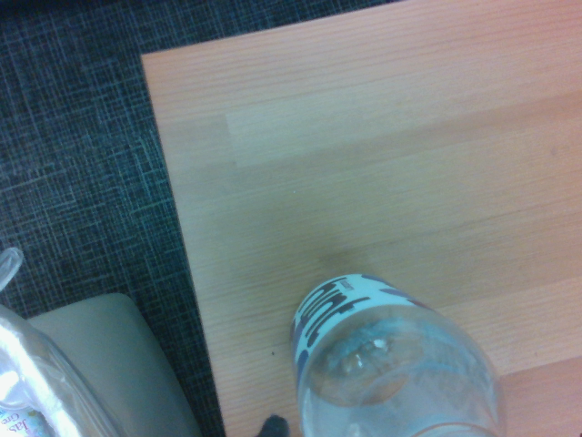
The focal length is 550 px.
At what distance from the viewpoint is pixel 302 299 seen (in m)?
0.30

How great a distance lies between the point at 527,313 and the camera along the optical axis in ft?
1.01

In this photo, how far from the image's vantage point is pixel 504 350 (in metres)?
0.31

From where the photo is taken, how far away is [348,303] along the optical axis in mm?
227

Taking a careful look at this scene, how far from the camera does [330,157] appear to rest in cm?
29.9

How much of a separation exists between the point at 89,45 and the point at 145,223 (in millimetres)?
249

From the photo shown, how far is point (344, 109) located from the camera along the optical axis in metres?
0.30

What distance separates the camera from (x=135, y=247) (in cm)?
75.2

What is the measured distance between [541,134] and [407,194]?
8.1 cm

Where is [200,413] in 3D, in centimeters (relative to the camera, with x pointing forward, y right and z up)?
(77.3, -12.7, -28.0)

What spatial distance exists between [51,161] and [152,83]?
52.4 centimetres

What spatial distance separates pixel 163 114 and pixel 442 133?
0.15 m

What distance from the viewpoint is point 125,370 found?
0.57 metres

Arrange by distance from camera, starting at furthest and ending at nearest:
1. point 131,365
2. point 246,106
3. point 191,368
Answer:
point 191,368, point 131,365, point 246,106

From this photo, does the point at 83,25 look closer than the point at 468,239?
No

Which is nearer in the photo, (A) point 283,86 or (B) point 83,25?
(A) point 283,86

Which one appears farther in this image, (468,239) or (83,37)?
(83,37)

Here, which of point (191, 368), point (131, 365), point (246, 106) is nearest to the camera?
point (246, 106)

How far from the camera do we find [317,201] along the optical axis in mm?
299

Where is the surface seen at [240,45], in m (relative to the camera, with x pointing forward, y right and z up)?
(0.291, -0.027, 0.088)

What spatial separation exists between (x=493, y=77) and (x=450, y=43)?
0.099 ft

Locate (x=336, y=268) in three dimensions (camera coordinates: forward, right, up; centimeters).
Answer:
(30.1, 2.5, -3.0)
